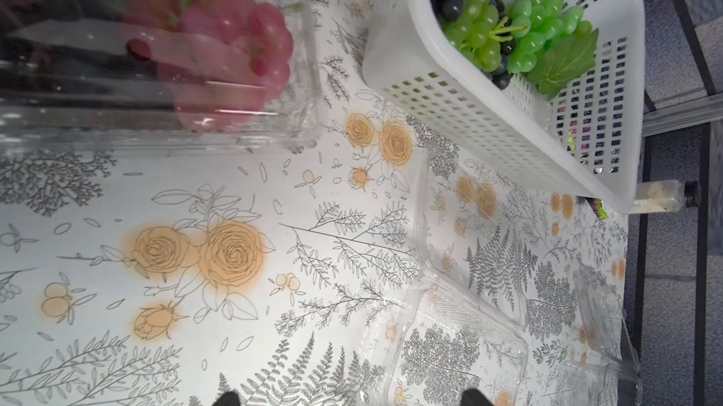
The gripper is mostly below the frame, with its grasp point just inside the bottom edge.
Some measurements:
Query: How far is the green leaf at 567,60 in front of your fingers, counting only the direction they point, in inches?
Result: Counting only the direction the gripper points, the green leaf at 567,60 is ahead of the jaw tips by 12.9 inches.
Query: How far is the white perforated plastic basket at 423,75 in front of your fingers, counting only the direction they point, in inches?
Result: Counting only the direction the gripper points, the white perforated plastic basket at 423,75 is ahead of the jaw tips by 6.3 inches.
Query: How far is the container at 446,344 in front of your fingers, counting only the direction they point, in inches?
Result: Counting only the direction the gripper points, the container at 446,344 is ahead of the jaw tips by 6.5 inches.
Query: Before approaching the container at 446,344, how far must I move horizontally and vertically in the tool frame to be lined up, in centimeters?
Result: To line the gripper up with the container at 446,344 in its own frame, it should move 10.4 centimeters to the right and 14.9 centimeters down.
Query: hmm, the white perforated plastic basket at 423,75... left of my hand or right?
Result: Compared with the jaws, the white perforated plastic basket at 423,75 is off to the right.
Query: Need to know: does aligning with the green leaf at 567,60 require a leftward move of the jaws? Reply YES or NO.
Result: NO
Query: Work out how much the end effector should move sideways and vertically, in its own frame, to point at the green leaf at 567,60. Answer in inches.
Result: The in-plane displacement from the gripper axis to the green leaf at 567,60 amounts to 10.0 inches to the right and 4.0 inches up.
